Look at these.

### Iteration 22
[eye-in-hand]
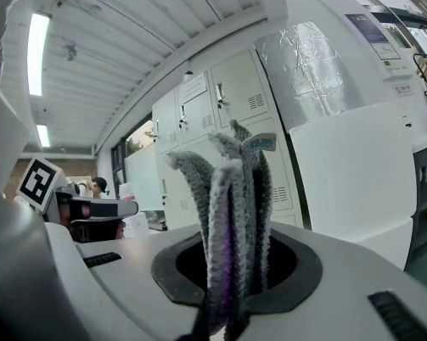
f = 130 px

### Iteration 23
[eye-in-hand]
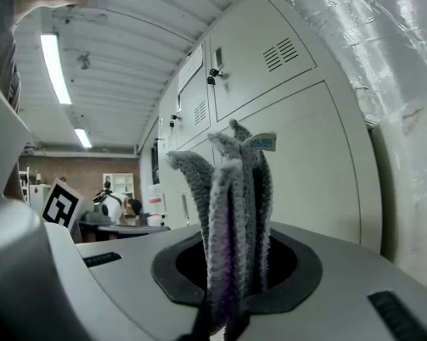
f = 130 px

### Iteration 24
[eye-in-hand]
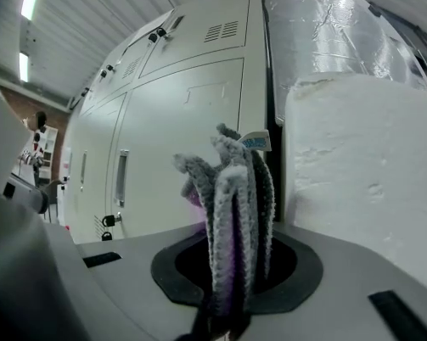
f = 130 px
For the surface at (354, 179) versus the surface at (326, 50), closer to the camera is the surface at (354, 179).
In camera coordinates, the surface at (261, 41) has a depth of 135mm.
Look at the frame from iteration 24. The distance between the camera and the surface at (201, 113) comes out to 164mm.
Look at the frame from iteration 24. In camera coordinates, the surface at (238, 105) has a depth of 143mm.
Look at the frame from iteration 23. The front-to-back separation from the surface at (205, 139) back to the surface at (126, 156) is 3580mm.
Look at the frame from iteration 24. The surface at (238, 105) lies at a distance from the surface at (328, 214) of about 143mm.
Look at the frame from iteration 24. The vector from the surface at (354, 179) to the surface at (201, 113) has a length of 175mm.
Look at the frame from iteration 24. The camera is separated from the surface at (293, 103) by 76mm.
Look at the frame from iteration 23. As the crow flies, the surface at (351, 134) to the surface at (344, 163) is 41mm.
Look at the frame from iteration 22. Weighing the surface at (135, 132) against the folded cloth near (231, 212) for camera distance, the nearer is the folded cloth near (231, 212).
